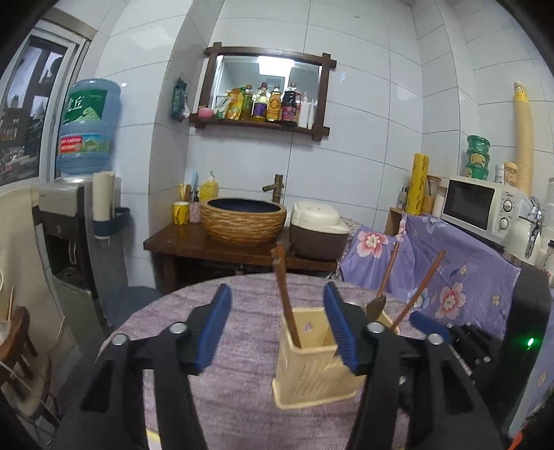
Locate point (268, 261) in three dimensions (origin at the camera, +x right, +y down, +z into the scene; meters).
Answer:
(-0.035, 0.109, 0.785)

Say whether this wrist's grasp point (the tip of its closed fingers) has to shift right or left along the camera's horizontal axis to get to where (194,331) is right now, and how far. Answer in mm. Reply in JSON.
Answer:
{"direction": "left", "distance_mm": 34}

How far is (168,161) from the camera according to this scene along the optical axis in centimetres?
88.7

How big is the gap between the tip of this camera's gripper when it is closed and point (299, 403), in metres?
0.25

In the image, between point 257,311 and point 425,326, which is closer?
point 425,326

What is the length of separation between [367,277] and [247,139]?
36.75 inches

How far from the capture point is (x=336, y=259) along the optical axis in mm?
826

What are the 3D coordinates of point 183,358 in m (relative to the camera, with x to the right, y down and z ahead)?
(-0.034, 0.045, 0.061)

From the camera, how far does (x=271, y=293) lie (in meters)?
0.55

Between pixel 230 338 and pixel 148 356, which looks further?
pixel 230 338

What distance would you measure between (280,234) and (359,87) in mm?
1031

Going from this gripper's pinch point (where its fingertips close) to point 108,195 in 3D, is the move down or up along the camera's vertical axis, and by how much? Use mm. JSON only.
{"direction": "up", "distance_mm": 164}

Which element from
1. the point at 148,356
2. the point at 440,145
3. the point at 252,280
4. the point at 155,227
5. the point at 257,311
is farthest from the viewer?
the point at 440,145

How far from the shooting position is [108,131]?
0.58m

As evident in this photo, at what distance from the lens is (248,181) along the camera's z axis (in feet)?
3.83

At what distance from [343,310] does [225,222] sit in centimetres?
74.0

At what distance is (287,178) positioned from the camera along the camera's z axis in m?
1.18

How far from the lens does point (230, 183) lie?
1166 millimetres

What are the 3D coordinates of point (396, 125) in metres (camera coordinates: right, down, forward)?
(0.777, -0.699, 1.094)

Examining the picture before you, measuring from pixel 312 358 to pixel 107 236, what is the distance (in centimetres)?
77.9

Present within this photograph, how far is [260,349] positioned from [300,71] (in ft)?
4.41

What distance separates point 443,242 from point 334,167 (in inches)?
28.82

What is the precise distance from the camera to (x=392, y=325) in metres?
0.23

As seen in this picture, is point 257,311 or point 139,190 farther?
point 139,190

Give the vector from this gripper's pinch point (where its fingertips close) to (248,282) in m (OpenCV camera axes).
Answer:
(-0.083, 0.107, 0.457)

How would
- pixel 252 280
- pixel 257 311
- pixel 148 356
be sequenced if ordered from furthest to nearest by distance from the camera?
pixel 252 280
pixel 257 311
pixel 148 356

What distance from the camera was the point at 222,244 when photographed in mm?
844
